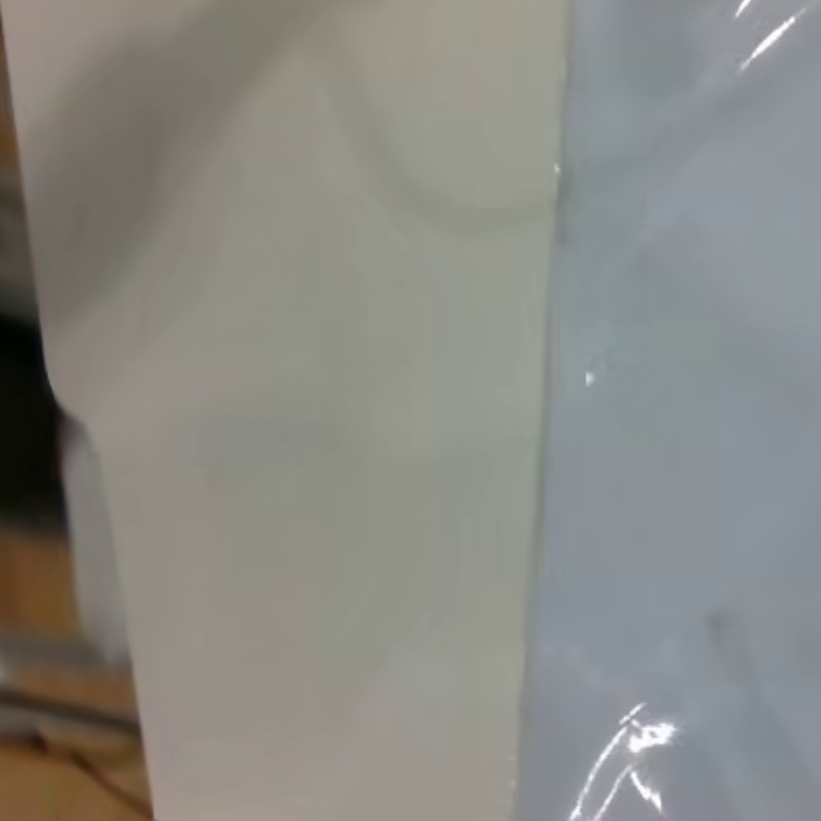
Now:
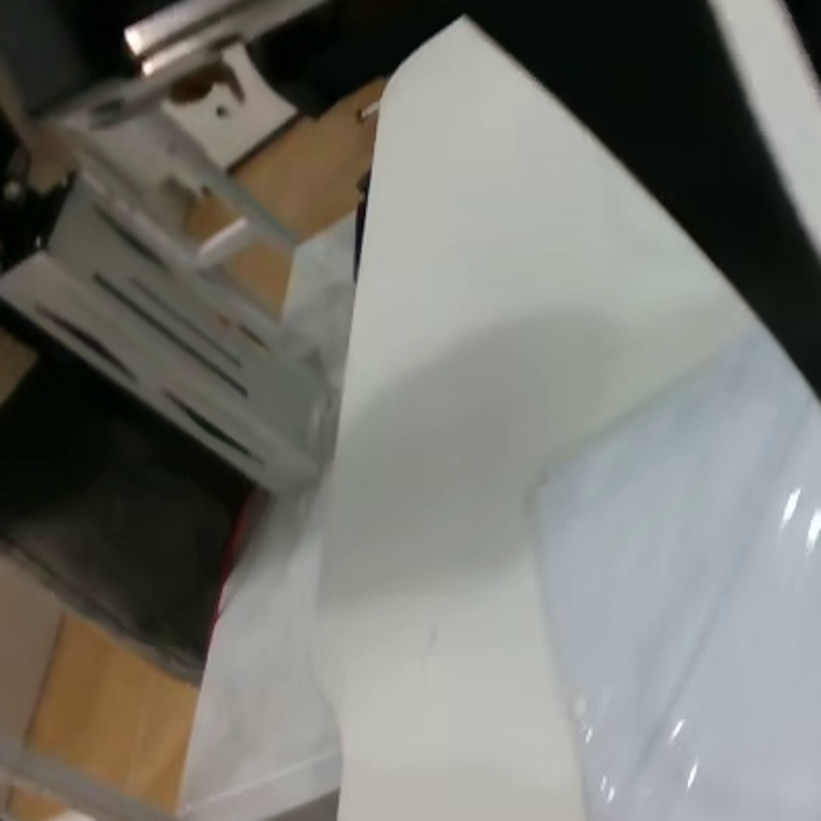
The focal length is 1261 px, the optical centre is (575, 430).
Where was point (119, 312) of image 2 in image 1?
out of view
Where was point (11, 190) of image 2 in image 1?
out of view
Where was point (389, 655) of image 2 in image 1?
[124, 342]
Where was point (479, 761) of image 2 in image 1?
[215, 394]
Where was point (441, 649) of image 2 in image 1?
[163, 316]
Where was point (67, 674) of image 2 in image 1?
out of view
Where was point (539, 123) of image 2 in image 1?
out of view
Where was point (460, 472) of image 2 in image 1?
[141, 155]
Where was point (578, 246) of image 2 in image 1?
out of view
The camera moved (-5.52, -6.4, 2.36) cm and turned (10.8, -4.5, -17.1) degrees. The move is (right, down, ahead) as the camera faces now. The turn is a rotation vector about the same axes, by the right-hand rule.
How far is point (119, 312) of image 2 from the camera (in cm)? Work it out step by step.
In image 1: out of view, so can't triangulate
Depth by eye ≈ 101.9 cm
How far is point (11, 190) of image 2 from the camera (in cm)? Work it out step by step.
In image 1: out of view, so can't triangulate
Depth by eye ≈ 100.0 cm
